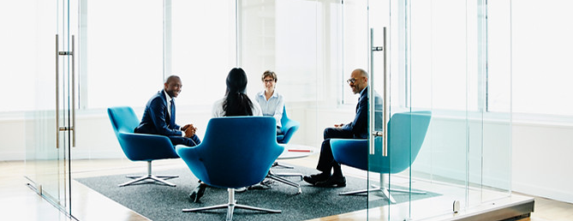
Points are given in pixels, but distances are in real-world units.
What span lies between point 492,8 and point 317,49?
13.1ft

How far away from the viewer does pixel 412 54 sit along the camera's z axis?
13.3ft

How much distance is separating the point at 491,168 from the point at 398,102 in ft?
3.90

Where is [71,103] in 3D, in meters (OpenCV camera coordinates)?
(-1.59, -0.05, 4.34)

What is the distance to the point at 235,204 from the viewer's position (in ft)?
15.9

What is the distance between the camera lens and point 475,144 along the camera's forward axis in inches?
180

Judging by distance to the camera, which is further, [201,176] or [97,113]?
[97,113]

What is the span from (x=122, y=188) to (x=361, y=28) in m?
4.10

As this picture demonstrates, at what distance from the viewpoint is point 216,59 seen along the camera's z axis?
28.2 ft

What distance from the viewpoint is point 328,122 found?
339 inches

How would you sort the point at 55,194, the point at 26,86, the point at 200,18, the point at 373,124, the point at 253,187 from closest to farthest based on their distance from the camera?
the point at 373,124 → the point at 55,194 → the point at 253,187 → the point at 26,86 → the point at 200,18

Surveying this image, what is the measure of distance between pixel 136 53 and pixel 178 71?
78cm

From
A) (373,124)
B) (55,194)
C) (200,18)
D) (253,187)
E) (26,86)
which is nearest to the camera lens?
(373,124)

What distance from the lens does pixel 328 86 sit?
28.3 feet

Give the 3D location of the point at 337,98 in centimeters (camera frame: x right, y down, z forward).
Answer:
(71, -18, 861)

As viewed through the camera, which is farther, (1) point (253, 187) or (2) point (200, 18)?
(2) point (200, 18)

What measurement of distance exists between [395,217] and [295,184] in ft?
5.92

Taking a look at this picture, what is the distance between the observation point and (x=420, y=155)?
412cm

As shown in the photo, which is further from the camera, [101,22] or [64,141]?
[101,22]

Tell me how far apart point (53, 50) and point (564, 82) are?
4671mm

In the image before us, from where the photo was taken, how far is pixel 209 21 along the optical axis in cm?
851

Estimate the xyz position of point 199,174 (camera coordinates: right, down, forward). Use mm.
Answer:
(-660, 482, 4490)

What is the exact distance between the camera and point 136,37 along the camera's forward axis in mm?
7554
